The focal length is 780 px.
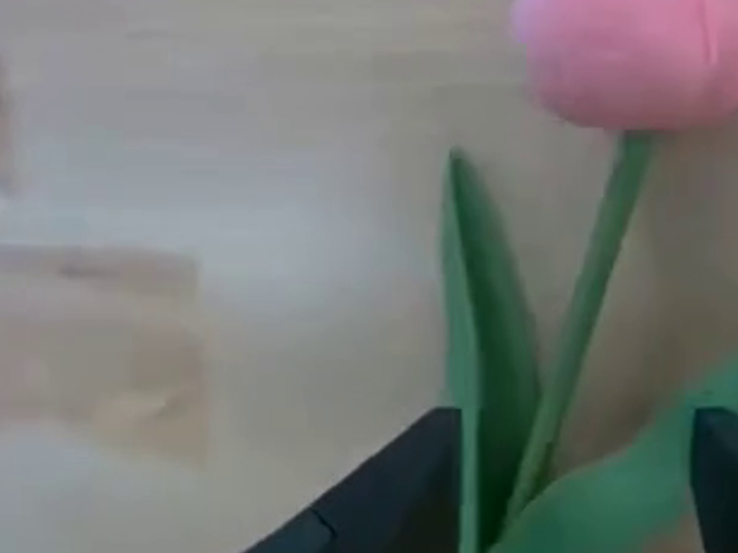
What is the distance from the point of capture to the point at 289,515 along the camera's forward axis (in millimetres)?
161

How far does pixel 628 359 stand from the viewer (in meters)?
0.120

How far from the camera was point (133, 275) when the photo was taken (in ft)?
0.577

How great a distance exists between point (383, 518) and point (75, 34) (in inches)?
5.51

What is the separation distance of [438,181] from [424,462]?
0.204ft

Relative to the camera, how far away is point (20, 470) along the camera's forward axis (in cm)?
20.4

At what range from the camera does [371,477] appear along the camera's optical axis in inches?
3.21

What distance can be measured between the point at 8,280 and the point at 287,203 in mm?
82

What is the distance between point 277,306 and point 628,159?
2.89 inches

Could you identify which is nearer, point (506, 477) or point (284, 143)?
point (506, 477)

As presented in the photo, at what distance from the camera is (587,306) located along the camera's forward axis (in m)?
0.120

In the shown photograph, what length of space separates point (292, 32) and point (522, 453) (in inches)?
3.35

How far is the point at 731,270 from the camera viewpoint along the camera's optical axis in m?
0.110

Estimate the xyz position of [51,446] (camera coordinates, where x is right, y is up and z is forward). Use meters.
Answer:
(-0.072, -0.040, 0.197)

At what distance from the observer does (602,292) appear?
0.119 metres

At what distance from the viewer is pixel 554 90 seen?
0.098m

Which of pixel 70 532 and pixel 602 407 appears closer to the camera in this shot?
pixel 602 407

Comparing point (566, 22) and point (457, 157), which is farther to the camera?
point (457, 157)

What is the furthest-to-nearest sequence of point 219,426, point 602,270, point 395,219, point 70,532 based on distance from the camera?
point 70,532 > point 219,426 > point 395,219 > point 602,270

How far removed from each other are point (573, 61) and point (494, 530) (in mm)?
79

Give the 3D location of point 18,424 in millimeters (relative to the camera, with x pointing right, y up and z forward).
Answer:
(-82, -36, 203)

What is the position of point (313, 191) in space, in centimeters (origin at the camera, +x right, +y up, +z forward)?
(-0.9, 1.6, 14.8)

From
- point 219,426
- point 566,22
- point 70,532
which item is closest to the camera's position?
point 566,22
